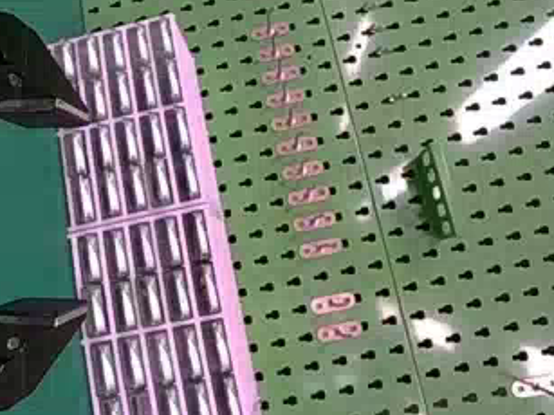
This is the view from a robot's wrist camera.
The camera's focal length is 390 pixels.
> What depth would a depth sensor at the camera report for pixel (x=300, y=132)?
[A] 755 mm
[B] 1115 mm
[A]
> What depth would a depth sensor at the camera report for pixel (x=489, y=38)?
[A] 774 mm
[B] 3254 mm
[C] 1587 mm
[A]
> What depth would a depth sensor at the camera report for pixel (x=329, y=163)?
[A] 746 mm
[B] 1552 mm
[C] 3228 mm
[A]
